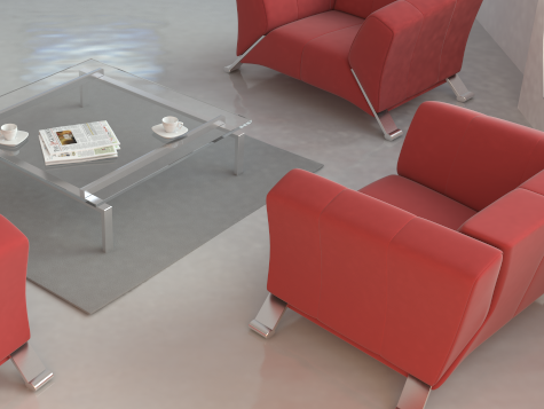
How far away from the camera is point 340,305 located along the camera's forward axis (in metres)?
3.89

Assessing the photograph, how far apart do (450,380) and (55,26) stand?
4063 millimetres

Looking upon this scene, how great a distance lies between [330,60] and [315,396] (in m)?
2.38

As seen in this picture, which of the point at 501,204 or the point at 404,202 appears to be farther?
the point at 404,202

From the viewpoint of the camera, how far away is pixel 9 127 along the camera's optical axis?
4830 millimetres

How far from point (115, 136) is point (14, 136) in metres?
0.49

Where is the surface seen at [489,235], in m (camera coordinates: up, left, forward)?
(-0.10, -0.73, 3.49)

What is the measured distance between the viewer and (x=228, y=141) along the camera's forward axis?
217 inches

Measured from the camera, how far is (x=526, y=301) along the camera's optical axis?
13.3 ft

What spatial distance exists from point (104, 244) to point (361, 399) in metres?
1.39

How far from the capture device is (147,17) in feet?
23.1

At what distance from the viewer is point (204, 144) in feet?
16.0

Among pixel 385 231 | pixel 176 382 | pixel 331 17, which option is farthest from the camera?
pixel 331 17

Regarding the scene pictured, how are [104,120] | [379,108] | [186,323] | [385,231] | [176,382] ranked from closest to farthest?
[385,231] → [176,382] → [186,323] → [104,120] → [379,108]

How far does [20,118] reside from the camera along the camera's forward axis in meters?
5.02

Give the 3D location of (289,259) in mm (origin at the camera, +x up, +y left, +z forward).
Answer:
(-215, -65, 3998)

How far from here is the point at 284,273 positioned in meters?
4.05

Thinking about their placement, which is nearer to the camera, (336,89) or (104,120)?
(104,120)

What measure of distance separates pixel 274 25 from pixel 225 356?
257cm

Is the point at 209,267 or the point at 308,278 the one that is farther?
the point at 209,267

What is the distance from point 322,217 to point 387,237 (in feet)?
0.91

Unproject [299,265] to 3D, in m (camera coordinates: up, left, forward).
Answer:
(-0.24, -0.10, 3.97)

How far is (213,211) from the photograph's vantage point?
193 inches
